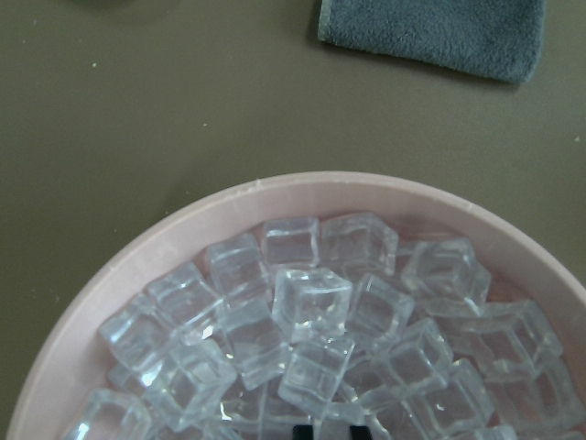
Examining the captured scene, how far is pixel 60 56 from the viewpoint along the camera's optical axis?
0.249m

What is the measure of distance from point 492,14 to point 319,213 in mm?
164

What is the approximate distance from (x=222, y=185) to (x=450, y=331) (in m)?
0.139

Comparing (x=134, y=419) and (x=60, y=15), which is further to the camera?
(x=60, y=15)

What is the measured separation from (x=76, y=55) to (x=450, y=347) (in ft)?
0.833

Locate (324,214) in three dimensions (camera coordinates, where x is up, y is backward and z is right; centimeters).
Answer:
(0.2, -17.3, 1.2)

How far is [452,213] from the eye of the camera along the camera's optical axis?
15.9cm

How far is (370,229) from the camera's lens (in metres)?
0.171

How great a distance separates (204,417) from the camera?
0.554 feet

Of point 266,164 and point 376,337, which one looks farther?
point 266,164

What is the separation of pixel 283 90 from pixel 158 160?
0.082 m

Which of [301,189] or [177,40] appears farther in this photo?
[177,40]

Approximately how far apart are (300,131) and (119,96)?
107 millimetres

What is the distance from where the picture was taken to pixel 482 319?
0.166 metres

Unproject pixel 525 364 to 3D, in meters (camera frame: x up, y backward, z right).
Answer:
(-0.055, -0.159, 0.087)

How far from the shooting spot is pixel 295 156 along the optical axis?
239 millimetres

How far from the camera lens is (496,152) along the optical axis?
23.8 centimetres

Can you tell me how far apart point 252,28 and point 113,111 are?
9.4 cm

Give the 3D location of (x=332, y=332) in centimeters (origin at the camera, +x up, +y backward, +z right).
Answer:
(-4.7, -17.4, 1.6)

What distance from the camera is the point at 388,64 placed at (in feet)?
0.806

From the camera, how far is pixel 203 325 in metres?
0.172
